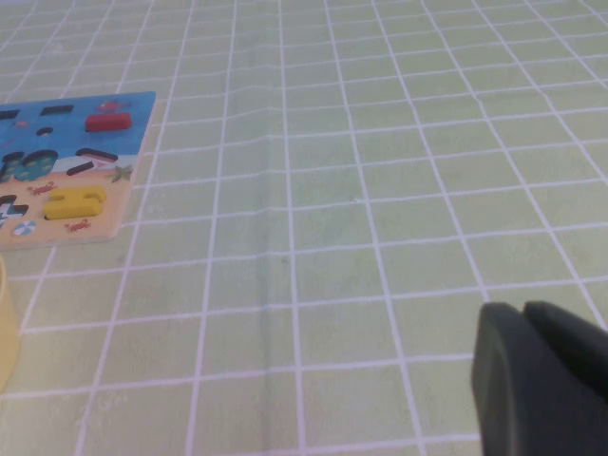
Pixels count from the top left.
Along the camera's viewing axis, pixel (x=458, y=349) is 269mm out.
As for pixel (x=302, y=387) and pixel (x=239, y=304), the farther away is pixel (x=239, y=304).
Of pixel (x=273, y=59) and pixel (x=438, y=380), the one sitting further away is pixel (x=273, y=59).
The distance from the camera to pixel (x=416, y=47) comes out to 513mm.
As the crow flies, pixel (x=416, y=47) to pixel (x=458, y=349) is 330mm.
Pixel (x=70, y=170) sits 420mm from the camera.
A string stretched from pixel (x=273, y=59) to pixel (x=438, y=380) would measure 362mm.
